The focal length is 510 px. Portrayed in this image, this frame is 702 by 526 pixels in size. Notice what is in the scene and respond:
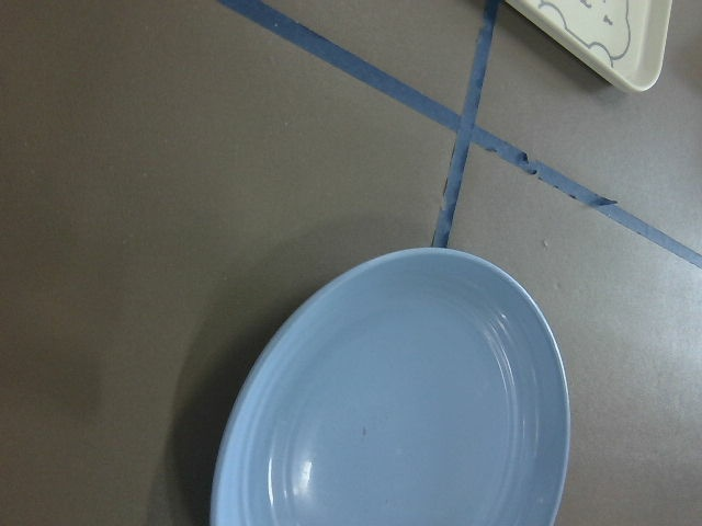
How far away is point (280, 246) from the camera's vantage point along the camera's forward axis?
0.723 feet

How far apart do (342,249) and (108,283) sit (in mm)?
100

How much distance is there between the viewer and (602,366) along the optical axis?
343mm

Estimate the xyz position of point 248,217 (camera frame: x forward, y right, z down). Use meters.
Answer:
(0.213, -0.043, -0.020)

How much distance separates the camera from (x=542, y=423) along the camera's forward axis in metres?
0.29

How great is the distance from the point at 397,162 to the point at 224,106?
8.8cm

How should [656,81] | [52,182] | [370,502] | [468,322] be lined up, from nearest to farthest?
[52,182] → [370,502] → [468,322] → [656,81]

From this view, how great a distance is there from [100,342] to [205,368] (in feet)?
0.13

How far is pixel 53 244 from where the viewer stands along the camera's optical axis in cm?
17.6

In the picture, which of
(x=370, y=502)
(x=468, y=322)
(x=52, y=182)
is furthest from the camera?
(x=468, y=322)

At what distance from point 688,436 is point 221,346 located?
39.1cm

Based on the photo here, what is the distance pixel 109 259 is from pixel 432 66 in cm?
18.1

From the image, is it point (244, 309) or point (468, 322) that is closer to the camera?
point (244, 309)

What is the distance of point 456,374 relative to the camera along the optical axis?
0.27 metres

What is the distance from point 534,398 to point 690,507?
0.24 metres

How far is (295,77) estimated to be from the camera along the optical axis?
0.731 feet

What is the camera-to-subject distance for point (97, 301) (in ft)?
0.60

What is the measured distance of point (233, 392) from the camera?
0.21 m

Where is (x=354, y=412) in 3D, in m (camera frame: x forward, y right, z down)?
(0.236, 0.002, 0.068)

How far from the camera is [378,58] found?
245mm

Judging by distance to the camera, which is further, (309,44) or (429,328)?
(429,328)

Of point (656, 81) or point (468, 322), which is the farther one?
point (656, 81)

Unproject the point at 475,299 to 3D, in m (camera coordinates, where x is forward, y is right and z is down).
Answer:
(0.268, 0.065, 0.018)
